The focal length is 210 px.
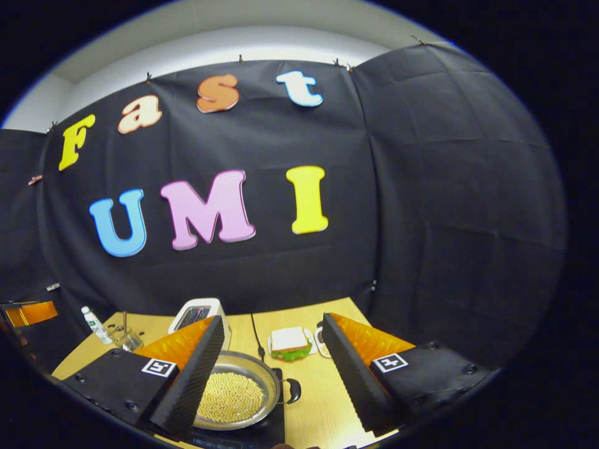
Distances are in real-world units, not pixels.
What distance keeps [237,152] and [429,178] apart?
2.532ft

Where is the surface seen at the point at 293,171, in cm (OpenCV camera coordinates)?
(-2.0, -24.9, 80.5)

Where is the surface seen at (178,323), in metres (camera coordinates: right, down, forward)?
(-0.335, 0.324, 0.430)

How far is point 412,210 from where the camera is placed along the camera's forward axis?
758 mm

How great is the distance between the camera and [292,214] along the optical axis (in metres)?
0.833

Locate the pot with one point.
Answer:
(234, 392)

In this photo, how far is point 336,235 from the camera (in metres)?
0.906

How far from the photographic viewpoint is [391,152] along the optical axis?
79.7cm

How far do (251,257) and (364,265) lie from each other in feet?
1.896

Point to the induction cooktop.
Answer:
[250, 433]

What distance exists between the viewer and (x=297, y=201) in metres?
0.829

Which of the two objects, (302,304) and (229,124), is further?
(302,304)

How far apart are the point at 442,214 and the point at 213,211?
896mm

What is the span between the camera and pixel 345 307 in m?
0.692

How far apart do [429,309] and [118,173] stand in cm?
153.1

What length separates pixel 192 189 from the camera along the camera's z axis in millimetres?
701

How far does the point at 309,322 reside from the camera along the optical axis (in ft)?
2.065
